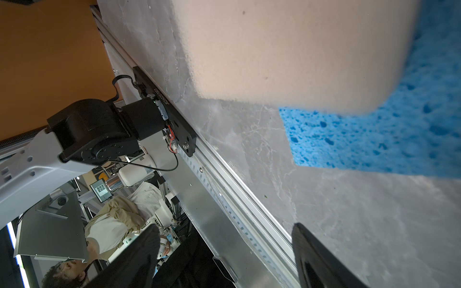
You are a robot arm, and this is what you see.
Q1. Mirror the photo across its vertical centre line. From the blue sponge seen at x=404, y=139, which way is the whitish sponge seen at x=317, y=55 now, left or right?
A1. Right.

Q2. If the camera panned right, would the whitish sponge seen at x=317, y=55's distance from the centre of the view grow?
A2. No.

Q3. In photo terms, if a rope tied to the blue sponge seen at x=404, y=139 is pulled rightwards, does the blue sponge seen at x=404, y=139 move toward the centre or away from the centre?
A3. Away from the centre.

